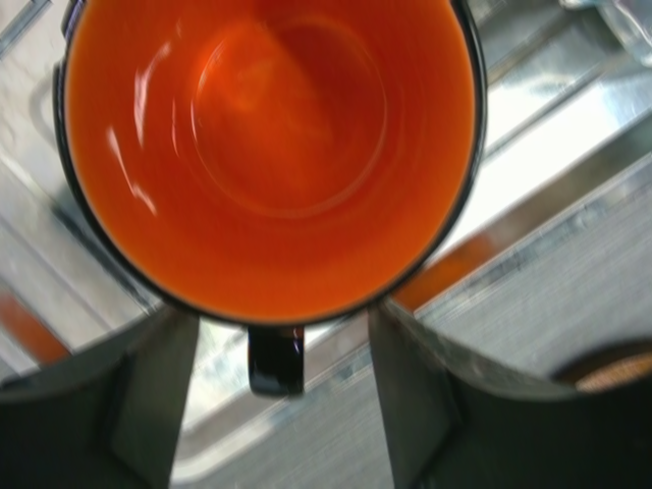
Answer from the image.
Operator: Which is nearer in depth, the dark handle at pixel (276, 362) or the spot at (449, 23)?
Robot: spot at (449, 23)
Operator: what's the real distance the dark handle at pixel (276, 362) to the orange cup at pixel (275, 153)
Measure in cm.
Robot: 6.3
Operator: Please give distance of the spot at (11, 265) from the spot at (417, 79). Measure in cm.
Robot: 18.6
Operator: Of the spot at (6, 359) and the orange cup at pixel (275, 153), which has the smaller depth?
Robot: orange cup at pixel (275, 153)
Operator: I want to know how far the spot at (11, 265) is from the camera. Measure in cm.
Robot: 18.4
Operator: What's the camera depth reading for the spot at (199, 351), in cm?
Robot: 19.8
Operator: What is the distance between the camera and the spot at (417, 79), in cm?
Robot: 10.6
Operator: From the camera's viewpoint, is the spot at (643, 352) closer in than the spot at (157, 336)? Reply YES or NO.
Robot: NO.
